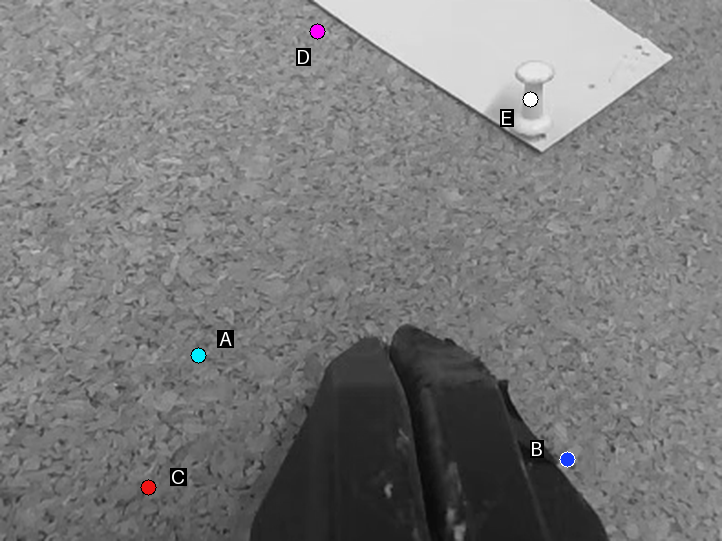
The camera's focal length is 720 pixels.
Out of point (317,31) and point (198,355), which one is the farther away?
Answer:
Point (317,31).
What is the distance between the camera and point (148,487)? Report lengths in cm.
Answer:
9.0 cm.
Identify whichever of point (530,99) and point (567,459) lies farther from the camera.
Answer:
Point (530,99).
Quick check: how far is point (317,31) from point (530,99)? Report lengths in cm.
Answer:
4.6 cm.
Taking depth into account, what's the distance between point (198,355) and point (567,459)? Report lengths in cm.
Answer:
5.4 cm.
